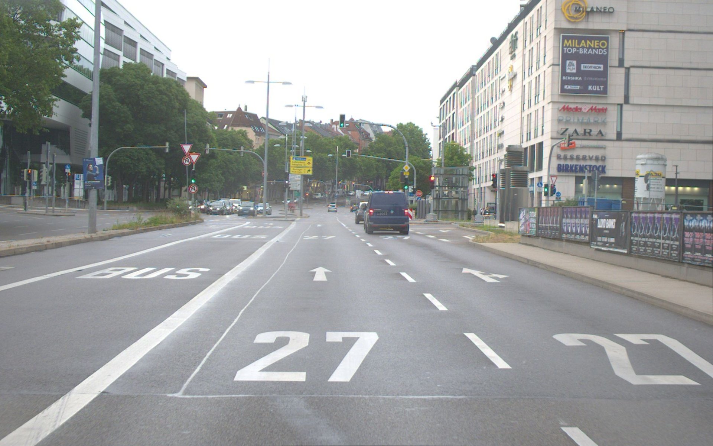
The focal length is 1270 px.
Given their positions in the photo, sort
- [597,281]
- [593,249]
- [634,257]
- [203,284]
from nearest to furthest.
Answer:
[203,284]
[597,281]
[634,257]
[593,249]

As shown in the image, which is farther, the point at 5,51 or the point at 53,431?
the point at 5,51

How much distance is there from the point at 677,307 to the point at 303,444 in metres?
11.2

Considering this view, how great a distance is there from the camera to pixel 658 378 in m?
11.3

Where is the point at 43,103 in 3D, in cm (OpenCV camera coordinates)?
(-1869, -684, 7650)

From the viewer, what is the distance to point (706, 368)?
12052 mm

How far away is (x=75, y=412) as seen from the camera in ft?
29.7

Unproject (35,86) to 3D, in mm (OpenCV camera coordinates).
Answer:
(-19025, -7795, 75845)

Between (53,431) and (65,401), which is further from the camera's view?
(65,401)

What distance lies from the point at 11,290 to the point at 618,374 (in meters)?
11.8

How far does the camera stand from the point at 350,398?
988cm

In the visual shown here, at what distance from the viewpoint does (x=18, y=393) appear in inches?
389

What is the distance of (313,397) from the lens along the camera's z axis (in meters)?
9.87

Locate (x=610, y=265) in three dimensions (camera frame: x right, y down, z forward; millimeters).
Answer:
(5706, 1028, 28306)

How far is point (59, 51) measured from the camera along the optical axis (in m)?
78.2

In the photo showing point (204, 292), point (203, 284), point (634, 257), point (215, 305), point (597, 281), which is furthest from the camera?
point (634, 257)

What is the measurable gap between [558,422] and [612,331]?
6685 millimetres

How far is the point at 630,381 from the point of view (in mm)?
10910

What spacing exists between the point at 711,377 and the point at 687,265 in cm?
1224

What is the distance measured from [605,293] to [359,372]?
35.3ft

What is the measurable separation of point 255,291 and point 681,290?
6.87 meters

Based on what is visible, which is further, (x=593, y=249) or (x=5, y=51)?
(x=5, y=51)

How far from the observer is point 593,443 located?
809 centimetres
